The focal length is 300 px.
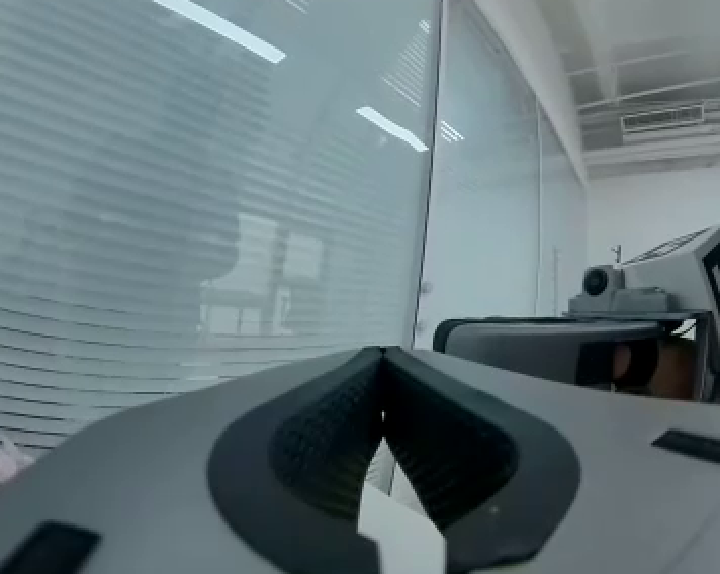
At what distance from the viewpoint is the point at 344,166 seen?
0.552m

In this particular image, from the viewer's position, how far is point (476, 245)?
925mm

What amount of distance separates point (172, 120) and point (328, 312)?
1.344 ft

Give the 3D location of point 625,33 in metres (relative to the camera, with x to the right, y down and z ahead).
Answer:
(2.187, -1.887, 1.355)

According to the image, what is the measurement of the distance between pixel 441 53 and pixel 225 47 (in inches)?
26.51

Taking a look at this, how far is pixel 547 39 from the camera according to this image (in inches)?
64.02

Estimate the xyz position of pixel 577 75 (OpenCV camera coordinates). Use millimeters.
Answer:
(2132, -1915, 2032)

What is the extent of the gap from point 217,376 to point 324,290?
0.757 feet

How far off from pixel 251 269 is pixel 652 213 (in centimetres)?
365.4

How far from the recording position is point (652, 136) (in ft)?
6.430

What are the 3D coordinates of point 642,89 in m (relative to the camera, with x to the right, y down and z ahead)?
(2.842, -1.757, 1.869)

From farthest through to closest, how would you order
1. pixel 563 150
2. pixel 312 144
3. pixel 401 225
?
pixel 563 150, pixel 401 225, pixel 312 144

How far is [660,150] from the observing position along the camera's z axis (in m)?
2.010

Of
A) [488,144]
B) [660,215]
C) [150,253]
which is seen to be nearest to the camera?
[150,253]

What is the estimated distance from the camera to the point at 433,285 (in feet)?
2.576

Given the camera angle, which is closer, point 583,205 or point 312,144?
point 312,144

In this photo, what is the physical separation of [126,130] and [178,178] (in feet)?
0.311

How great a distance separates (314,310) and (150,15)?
0.540 metres

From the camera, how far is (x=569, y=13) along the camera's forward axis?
143.0 cm

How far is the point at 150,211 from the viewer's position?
35.1 centimetres

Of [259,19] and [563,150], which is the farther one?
[563,150]

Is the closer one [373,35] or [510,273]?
[373,35]

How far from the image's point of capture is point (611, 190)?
8.486 feet
